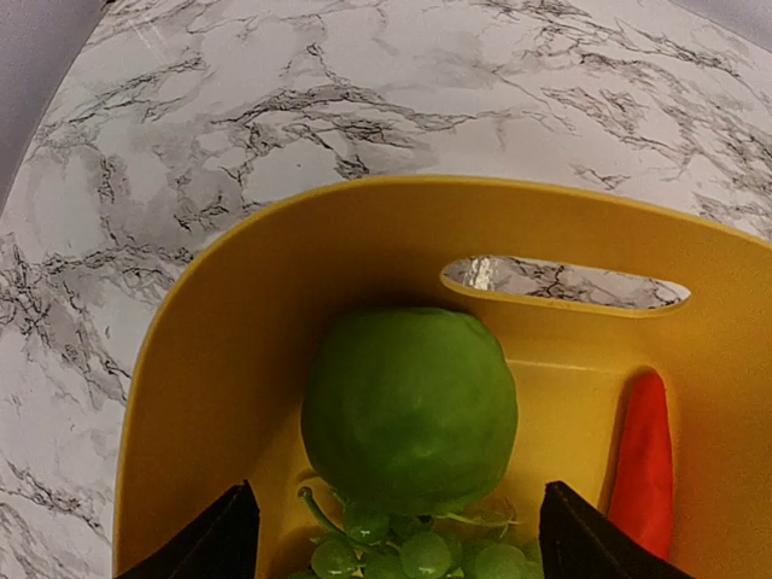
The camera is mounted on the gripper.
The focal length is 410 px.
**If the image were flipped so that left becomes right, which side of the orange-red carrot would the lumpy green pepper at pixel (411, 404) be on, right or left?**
right

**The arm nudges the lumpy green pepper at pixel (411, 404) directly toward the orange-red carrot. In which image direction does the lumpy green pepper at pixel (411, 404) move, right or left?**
right

